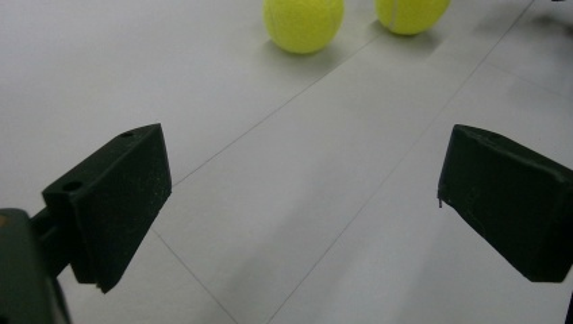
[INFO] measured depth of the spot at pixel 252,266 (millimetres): 148
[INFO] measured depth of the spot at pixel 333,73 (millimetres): 249
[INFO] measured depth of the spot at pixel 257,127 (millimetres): 205
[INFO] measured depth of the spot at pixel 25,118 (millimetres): 195
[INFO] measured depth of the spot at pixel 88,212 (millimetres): 61
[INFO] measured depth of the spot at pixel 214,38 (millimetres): 267
